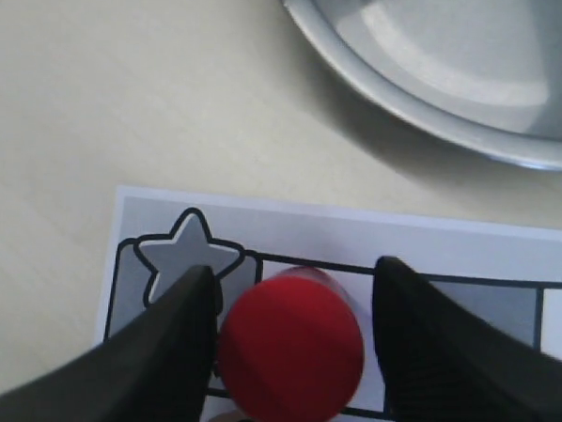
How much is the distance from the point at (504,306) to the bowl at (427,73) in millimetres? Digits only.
84
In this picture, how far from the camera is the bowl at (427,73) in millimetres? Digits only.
164
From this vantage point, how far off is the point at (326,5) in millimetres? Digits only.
164
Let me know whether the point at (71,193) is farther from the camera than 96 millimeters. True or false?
True.
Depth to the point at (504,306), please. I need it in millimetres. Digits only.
157
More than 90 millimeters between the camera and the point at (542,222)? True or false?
True.
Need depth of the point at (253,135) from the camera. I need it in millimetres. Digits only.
169
